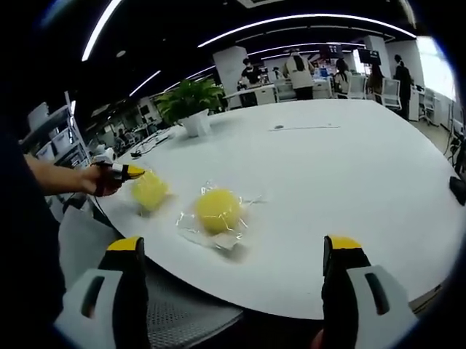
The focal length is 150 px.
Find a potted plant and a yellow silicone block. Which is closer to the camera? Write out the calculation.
Potted plant: at (185, 105), depth ≈ 70.2 cm
Yellow silicone block: at (217, 207), depth ≈ 25.2 cm
Depths: 25.2 < 70.2
Closer to the camera: yellow silicone block
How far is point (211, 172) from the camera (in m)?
0.44
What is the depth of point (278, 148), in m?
0.44
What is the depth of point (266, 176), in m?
0.35
